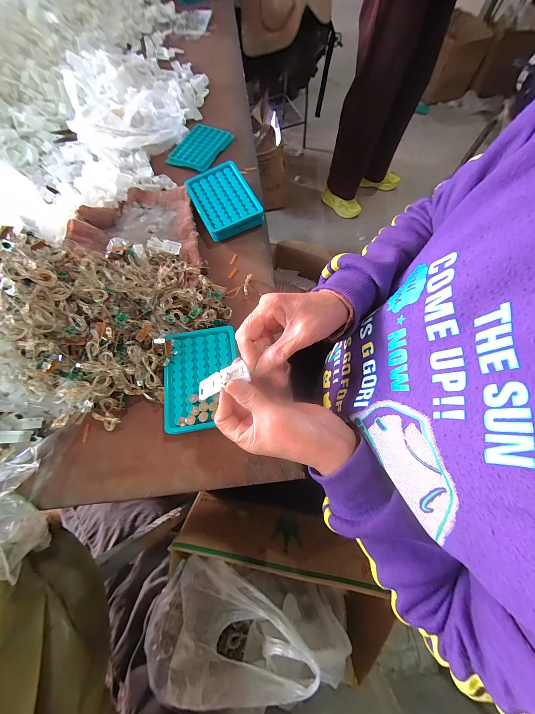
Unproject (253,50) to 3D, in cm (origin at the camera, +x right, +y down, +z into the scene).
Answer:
(-6.5, -137.9, 109.5)

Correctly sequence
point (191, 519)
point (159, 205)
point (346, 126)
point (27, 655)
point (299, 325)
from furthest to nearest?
point (346, 126) > point (191, 519) > point (159, 205) > point (27, 655) > point (299, 325)

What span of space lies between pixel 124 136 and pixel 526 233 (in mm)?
576

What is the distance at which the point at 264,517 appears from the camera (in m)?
0.53

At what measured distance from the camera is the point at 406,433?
18.0cm

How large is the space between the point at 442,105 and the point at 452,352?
2.69 metres

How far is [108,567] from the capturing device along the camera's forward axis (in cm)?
41.0

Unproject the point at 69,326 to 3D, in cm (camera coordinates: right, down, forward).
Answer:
(-23.2, -3.6, 28.4)

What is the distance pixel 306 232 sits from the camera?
1.37 m

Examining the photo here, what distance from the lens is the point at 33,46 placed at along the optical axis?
55.8cm

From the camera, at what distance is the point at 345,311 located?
0.23m

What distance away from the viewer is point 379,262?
0.818 ft

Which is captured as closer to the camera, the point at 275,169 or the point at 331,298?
the point at 331,298

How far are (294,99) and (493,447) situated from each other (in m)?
2.26

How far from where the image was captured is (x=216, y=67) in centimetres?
61.7

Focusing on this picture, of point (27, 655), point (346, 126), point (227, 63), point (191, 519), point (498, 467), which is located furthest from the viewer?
point (346, 126)

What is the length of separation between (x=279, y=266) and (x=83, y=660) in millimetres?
1295

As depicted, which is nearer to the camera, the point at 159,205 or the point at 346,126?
the point at 159,205

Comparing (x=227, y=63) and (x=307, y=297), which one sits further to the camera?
(x=227, y=63)

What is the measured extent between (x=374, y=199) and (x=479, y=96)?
4.295 ft

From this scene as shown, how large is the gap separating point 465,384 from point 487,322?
41mm

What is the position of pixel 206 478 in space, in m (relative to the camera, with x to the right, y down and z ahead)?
(-0.074, 0.147, 0.295)

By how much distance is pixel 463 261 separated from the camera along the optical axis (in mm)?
172
